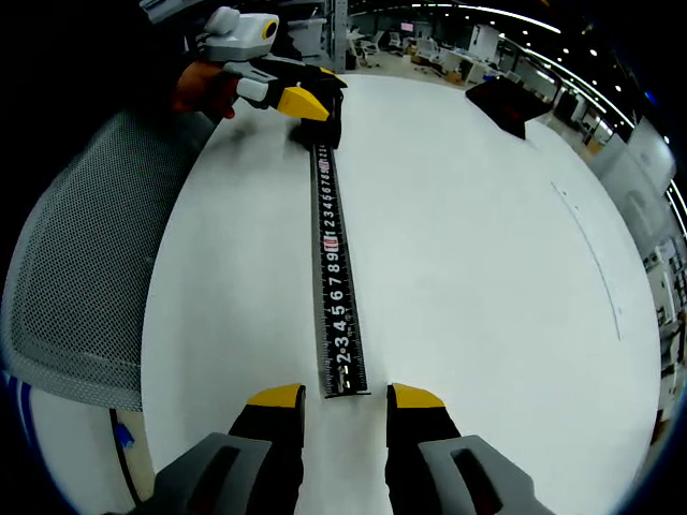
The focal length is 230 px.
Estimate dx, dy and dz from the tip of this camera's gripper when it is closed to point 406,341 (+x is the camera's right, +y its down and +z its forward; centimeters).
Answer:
(3.7, -1.5, 2.0)

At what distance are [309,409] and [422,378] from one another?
7.6 cm

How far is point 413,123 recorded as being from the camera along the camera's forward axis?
28.1cm

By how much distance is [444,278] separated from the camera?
16.7 centimetres

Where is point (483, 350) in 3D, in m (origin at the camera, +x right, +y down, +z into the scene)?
(0.104, 0.058, 0.142)

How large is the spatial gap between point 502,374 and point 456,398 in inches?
1.83

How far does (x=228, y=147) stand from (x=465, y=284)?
324mm

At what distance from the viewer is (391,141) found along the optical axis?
25.1 centimetres

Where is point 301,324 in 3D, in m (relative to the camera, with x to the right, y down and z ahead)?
(-0.030, 0.035, 0.148)

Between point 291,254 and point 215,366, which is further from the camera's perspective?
point 291,254

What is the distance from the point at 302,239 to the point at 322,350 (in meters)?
0.087

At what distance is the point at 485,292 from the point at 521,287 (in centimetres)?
4.9

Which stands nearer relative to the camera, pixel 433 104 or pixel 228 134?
pixel 228 134

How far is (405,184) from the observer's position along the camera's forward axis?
21.3 cm

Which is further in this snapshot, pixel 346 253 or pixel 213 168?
pixel 213 168

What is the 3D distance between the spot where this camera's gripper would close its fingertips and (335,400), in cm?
2.1

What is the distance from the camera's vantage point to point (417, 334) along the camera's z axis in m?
0.147

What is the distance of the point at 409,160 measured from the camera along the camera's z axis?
0.233 m

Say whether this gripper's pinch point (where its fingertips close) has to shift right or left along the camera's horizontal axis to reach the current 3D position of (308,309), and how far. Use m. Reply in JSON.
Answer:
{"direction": "left", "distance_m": 0.029}

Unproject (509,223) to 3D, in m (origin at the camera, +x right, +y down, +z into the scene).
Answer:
(0.182, -0.055, 0.201)

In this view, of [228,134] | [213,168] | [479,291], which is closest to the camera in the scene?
[479,291]

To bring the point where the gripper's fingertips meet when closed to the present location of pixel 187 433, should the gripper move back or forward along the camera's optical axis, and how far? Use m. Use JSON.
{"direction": "back", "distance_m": 0.022}

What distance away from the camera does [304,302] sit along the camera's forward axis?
155 millimetres

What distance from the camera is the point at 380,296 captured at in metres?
0.159

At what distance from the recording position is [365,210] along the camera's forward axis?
0.636 feet

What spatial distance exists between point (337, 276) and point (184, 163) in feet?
0.947

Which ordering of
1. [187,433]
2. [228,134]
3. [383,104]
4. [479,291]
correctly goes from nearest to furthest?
[187,433] < [479,291] < [228,134] < [383,104]
